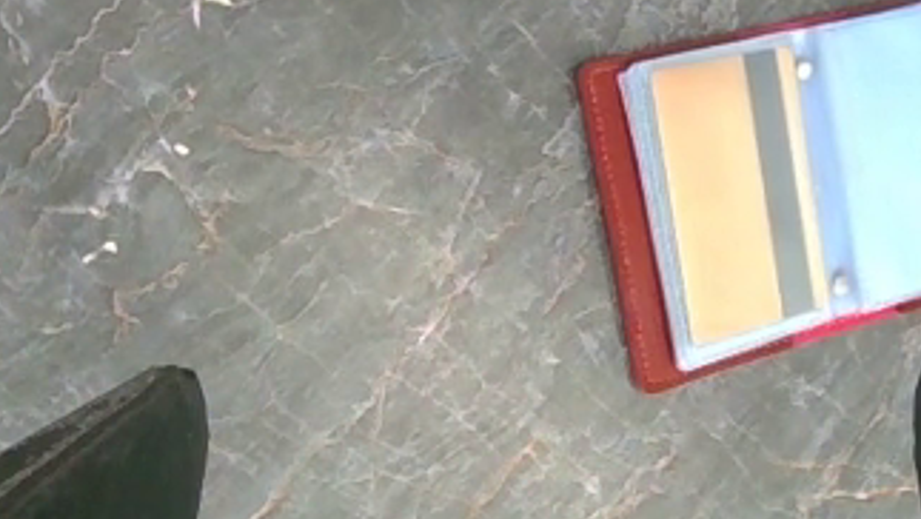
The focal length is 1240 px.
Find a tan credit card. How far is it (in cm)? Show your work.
Pixel: (731, 98)
Opposite edges: (719, 57), (757, 328)
Size in the image = √((757 − 719)² + (328 − 57)²) = 274 px
True size ≈ 8.6 cm
Depth = focal length × true size ÷ size in the image = 1240 × 8.6 ÷ 274 = 38.9 cm
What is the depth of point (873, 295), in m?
0.412
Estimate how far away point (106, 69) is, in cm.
32.1
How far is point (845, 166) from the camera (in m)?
0.406
